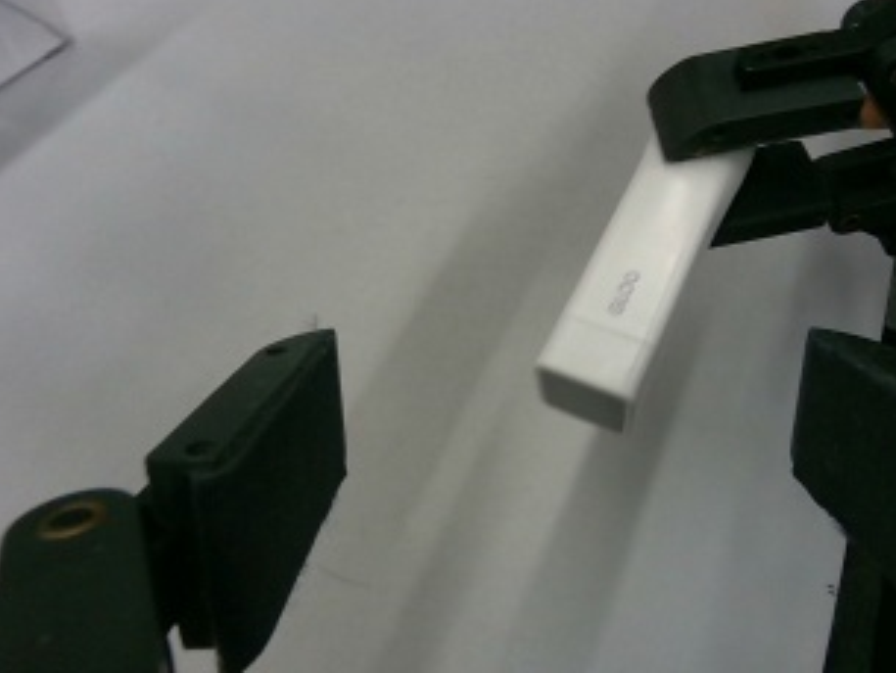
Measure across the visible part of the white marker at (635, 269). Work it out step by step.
Actual size ≈ 1.8 cm
Edge pixels: (594, 250), (679, 291)
Apparent size = √((679 − 594)² + (291 − 250)²) = 94 px
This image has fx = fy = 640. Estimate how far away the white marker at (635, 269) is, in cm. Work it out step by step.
Depth = focal length × actual size ÷ apparent size = 640 × 1.8 ÷ 94 = 12.3 cm
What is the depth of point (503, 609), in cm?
16.5
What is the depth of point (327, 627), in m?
0.156
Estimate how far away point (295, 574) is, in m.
0.084
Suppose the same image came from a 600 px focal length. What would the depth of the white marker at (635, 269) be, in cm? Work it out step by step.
Depth = focal length × actual size ÷ apparent size = 600 × 1.8 ÷ 94 = 11.5 cm
